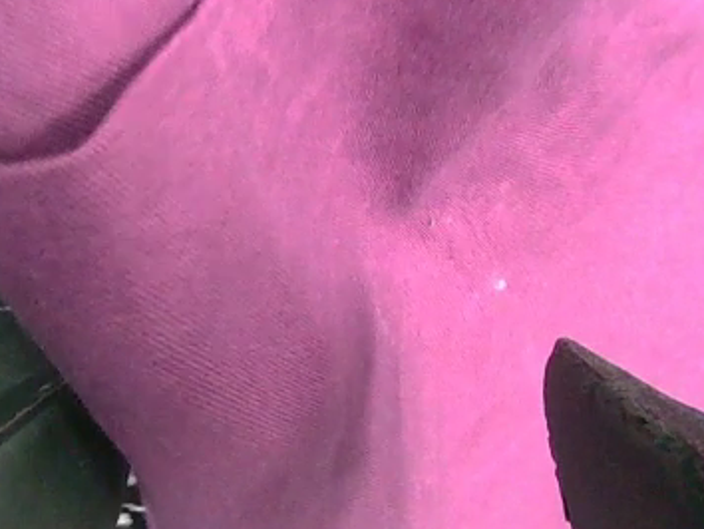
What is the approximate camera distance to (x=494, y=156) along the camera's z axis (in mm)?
206

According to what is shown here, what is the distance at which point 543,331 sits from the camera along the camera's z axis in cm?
24.7

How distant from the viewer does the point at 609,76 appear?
0.235 metres

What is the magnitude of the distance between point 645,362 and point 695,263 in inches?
1.78

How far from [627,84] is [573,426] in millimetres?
152

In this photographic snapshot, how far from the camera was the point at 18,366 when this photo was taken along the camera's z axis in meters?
0.195

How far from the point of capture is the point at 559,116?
0.223 meters

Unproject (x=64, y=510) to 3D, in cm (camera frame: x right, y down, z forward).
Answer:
(-4.0, 3.5, 11.0)

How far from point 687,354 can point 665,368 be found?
0.056 feet

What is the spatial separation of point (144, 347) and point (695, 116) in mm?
240

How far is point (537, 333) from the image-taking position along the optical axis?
245 mm

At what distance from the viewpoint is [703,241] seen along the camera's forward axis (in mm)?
298

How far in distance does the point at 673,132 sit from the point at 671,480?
213 mm

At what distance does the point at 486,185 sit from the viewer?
0.209 metres

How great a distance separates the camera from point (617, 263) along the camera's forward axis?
267mm

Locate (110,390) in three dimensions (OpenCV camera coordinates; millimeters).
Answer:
(-34, 18, 111)

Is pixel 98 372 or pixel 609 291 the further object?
pixel 609 291

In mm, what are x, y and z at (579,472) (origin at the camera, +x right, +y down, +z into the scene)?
(36, 33, 124)

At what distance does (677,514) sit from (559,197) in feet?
0.522
